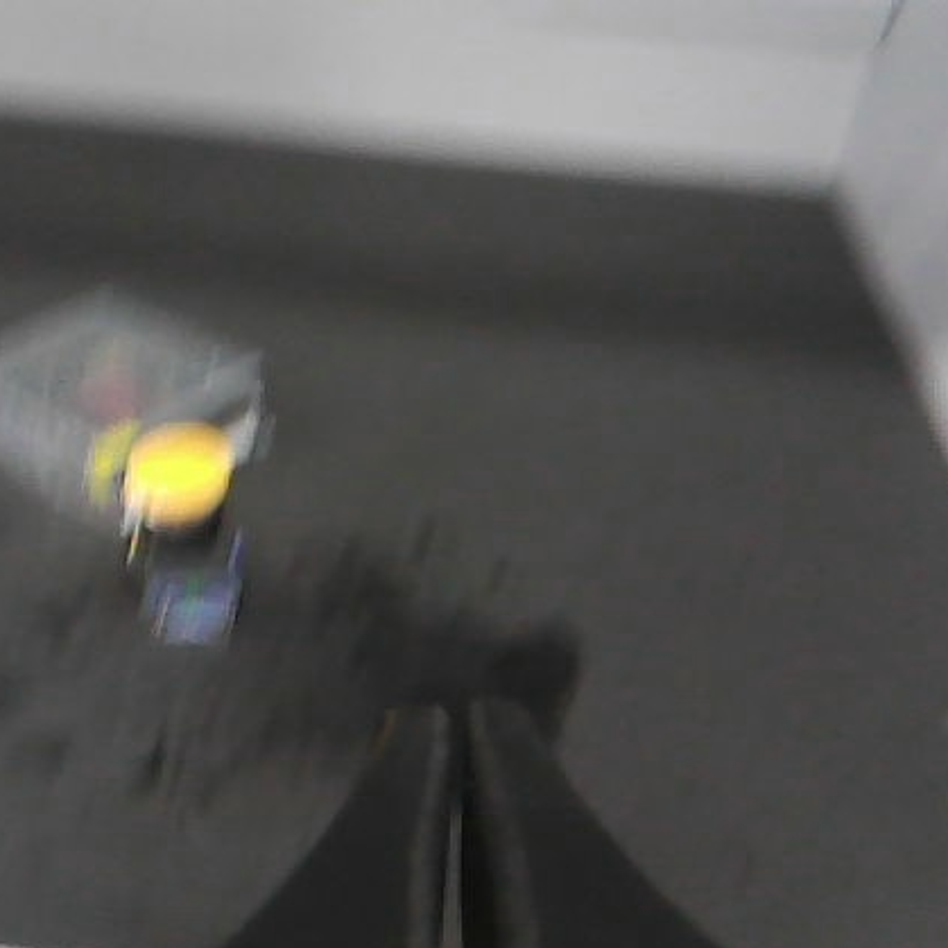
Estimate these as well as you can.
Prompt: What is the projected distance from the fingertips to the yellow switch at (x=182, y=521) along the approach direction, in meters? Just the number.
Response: 0.29

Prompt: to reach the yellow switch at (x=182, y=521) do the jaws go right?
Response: no

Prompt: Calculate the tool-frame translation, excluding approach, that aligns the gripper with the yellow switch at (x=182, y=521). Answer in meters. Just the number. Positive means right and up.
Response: -0.10, -0.08

